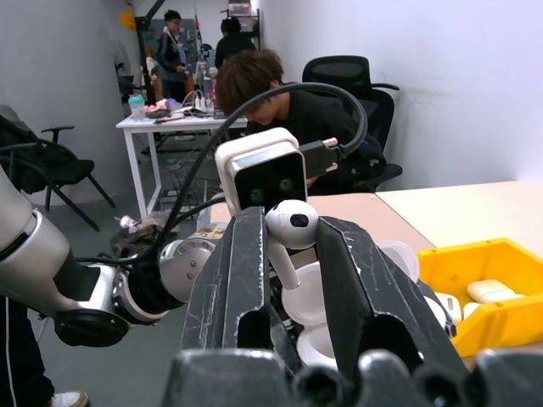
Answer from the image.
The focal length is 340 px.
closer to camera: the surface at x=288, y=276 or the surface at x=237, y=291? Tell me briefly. The surface at x=237, y=291 is the nearer one.
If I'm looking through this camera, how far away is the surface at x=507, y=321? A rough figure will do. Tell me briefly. It's roughly 33 centimeters from the lens.
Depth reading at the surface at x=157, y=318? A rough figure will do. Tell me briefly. 31 centimeters from the camera.
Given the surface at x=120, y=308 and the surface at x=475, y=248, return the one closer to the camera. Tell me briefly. the surface at x=120, y=308
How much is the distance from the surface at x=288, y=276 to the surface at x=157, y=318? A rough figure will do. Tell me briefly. Best guess: 22 centimeters.
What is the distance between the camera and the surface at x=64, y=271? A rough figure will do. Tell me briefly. It's 29 centimeters away.
